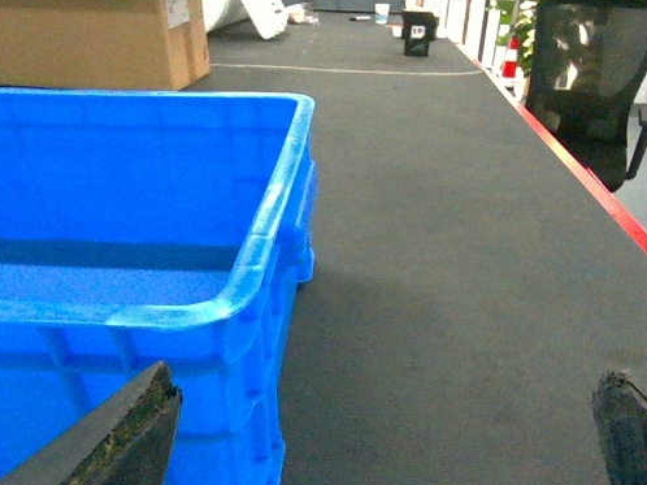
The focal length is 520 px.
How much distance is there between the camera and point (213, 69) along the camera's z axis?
1413 millimetres

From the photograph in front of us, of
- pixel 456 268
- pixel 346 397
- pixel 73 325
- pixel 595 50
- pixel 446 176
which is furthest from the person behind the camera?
pixel 595 50

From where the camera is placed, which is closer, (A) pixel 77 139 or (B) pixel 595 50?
(A) pixel 77 139

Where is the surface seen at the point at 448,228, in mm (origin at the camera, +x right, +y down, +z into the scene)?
(155, -17, 637)

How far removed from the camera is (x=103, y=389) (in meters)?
0.220

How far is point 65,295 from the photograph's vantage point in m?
0.477

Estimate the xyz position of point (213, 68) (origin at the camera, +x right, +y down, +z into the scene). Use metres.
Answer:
(-0.295, -0.470, 1.431)

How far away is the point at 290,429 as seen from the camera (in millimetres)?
356

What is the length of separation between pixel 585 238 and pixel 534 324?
212 millimetres

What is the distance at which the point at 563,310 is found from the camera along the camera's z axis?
483 mm

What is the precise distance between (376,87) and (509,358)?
3.136ft

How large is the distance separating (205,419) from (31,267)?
371 millimetres

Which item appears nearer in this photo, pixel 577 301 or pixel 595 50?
pixel 577 301

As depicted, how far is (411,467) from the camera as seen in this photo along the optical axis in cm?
32.9

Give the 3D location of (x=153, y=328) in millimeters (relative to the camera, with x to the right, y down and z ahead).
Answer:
(-64, 32, 196)

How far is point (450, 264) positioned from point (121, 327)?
418 mm

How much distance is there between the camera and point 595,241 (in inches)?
23.96

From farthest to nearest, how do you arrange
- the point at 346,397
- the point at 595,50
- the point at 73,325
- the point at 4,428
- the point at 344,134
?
the point at 595,50
the point at 344,134
the point at 346,397
the point at 4,428
the point at 73,325

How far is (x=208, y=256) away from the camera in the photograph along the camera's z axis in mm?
528

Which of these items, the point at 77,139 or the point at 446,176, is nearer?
the point at 77,139

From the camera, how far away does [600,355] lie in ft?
1.395

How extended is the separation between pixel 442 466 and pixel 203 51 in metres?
1.213

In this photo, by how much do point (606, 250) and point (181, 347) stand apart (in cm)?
54.0
